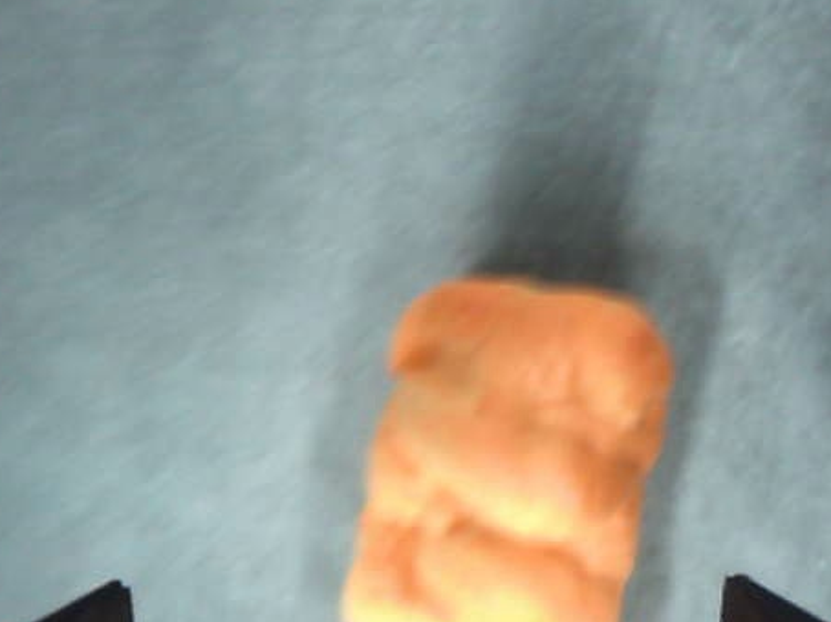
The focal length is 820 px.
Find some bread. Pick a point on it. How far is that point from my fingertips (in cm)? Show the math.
Where the fingertips would meet: at (433, 605), depth ~ 12.3 cm
Bread: at (495, 557), depth ~ 15.6 cm
Forward = object depth - fingertip depth = 15.6 - 12.3 = 3.3 cm
Right of the fingertips ~ 1.2 cm
Down from the fingertips ~ -0.1 cm
Distance = sqrt(forward**2 + right**2 + down**2) = sqrt(3.3**2 + 1.2**2 + (-0.1)**2) = 3.5 cm
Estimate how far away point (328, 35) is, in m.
0.197
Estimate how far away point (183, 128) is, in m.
0.211
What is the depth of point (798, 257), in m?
0.173
